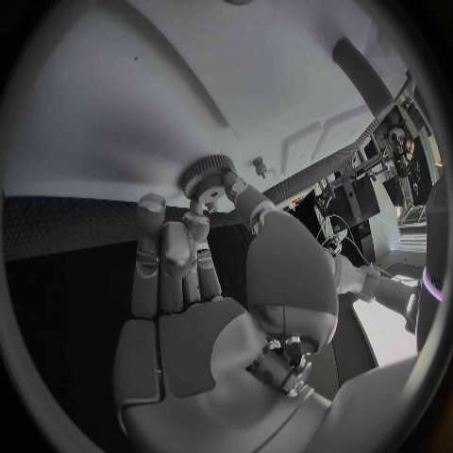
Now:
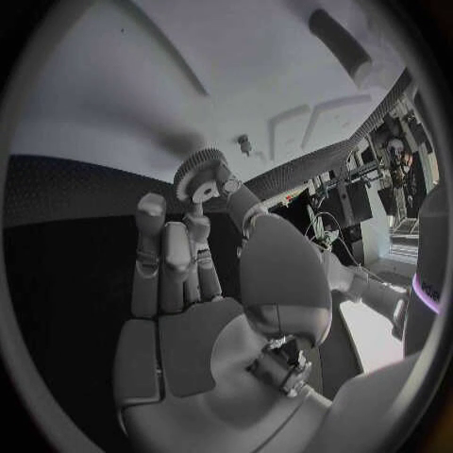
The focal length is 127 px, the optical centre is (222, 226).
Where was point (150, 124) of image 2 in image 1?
[168, 157]
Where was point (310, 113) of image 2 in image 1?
[321, 130]
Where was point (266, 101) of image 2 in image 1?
[282, 124]
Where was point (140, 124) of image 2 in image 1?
[157, 158]
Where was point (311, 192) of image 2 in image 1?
[317, 193]
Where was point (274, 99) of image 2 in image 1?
[289, 122]
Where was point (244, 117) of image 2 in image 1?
[261, 141]
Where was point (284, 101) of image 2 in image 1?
[298, 122]
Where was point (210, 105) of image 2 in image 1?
[229, 134]
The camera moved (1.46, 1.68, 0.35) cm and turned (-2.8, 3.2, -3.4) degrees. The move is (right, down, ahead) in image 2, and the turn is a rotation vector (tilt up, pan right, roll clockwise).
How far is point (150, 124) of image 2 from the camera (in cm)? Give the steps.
In image 1: (168, 157)
Lens distortion: too large to triangulate
Depth ≈ 8.2 cm
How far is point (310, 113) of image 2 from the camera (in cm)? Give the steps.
In image 1: (321, 130)
Lens distortion: too large to triangulate
Depth ≈ 11.1 cm
